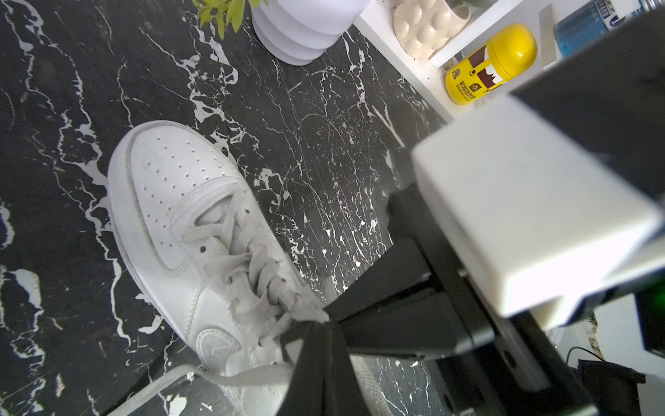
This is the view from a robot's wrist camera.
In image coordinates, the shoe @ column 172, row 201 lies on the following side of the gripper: left.
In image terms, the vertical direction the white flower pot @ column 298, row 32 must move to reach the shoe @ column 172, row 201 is down.
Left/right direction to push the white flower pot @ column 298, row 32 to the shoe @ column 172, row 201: left.
